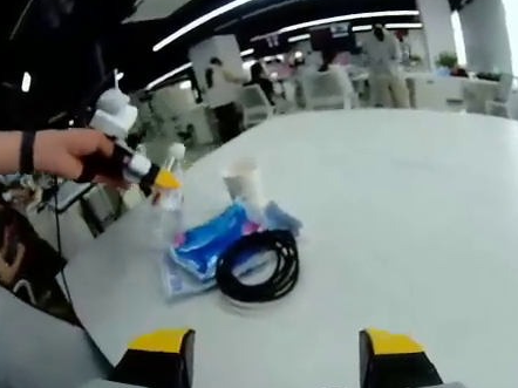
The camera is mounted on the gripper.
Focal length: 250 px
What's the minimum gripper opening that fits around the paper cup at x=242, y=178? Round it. approx. 6 centimetres
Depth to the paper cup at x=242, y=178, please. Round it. approx. 40 centimetres
